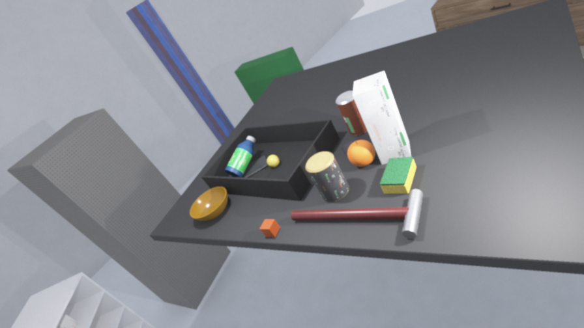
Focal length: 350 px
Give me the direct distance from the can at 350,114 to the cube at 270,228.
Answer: 39.7 centimeters.
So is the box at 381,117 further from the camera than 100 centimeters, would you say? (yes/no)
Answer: No.
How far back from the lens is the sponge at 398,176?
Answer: 78.6 centimeters.
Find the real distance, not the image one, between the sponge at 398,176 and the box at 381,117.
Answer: 14.0 centimeters.
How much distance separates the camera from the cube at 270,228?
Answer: 86.0 centimeters.
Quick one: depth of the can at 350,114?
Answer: 99.8 centimeters.
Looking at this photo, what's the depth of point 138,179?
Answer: 190.9 centimeters.
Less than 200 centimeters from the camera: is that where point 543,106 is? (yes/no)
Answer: Yes.
